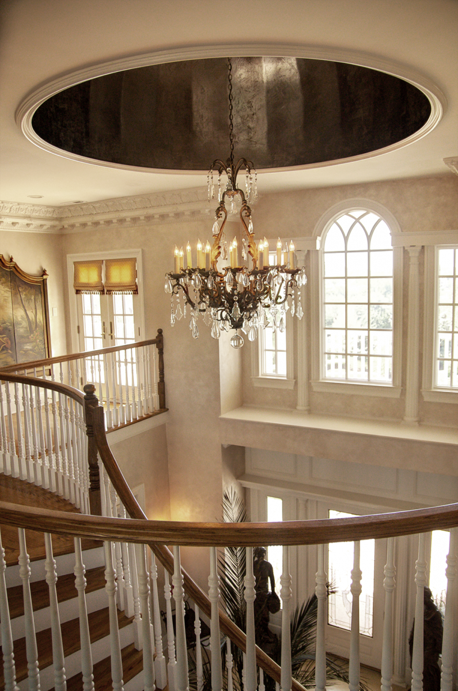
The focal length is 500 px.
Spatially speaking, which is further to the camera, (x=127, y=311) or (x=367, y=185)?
(x=127, y=311)

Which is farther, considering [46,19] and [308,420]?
[308,420]

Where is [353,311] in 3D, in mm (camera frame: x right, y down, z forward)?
(1560, -422, 6254)

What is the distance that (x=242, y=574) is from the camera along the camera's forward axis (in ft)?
12.1

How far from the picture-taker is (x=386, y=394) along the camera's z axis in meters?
6.04

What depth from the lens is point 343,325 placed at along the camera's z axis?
6.34m

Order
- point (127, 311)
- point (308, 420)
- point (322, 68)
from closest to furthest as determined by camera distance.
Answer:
point (322, 68) < point (308, 420) < point (127, 311)

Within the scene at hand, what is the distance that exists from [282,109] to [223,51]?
198 cm

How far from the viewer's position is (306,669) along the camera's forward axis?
305 centimetres

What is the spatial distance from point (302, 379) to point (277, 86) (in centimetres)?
360

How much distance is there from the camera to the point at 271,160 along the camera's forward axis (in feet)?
14.9

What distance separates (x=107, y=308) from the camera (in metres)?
7.66

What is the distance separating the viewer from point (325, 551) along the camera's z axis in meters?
1.55

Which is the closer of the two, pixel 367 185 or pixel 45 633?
pixel 45 633

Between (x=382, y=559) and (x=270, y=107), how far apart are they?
4906 millimetres

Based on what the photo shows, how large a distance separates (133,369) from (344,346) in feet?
9.12

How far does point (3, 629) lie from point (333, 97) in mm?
4109

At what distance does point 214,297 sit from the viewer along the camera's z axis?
298 centimetres

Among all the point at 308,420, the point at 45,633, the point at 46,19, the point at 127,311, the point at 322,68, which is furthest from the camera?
the point at 127,311

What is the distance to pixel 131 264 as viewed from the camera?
716 cm

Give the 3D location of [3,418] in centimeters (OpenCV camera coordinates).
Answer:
(-186, 60, 412)

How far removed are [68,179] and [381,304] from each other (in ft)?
12.6

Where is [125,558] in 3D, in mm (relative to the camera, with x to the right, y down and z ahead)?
(-585, 1202, 2816)
